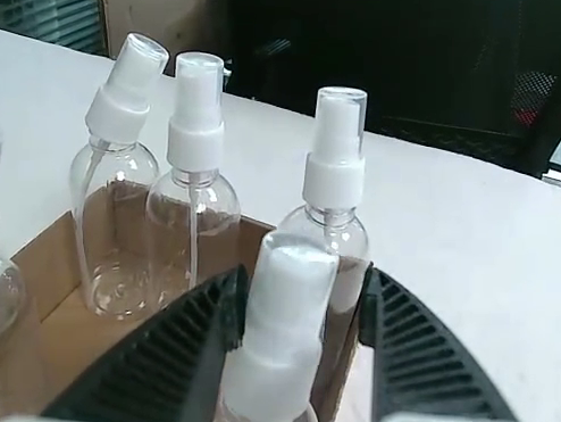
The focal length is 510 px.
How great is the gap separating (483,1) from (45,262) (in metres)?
0.49

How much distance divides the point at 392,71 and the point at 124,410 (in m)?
0.58

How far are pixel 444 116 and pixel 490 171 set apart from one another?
7.17 inches

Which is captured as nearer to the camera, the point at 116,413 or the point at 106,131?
the point at 116,413

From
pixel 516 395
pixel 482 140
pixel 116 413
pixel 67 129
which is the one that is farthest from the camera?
pixel 482 140

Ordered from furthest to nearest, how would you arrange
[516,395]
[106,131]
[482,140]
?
[482,140] > [516,395] > [106,131]

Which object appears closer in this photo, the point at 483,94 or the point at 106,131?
the point at 106,131

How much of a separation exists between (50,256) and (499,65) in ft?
1.64

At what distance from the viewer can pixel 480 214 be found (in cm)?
40.3

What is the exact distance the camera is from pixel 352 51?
1.987 feet

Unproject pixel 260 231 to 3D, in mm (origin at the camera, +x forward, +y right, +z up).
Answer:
(260, -10, -10)

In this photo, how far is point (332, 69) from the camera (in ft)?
2.06

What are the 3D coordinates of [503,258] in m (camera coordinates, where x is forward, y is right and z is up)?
(0.367, 0.155, -0.033)

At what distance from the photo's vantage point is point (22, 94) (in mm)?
467

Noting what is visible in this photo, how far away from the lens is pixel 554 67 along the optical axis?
0.55 meters

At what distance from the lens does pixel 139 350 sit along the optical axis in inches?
3.80

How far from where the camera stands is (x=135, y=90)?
19.2 cm

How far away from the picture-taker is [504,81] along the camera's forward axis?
1.875ft

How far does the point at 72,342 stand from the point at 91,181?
94mm

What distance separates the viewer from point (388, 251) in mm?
361

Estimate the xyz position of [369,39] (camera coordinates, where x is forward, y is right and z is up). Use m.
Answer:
(0.590, 0.102, 0.197)

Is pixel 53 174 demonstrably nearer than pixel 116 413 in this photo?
No

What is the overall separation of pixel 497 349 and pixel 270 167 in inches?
8.42
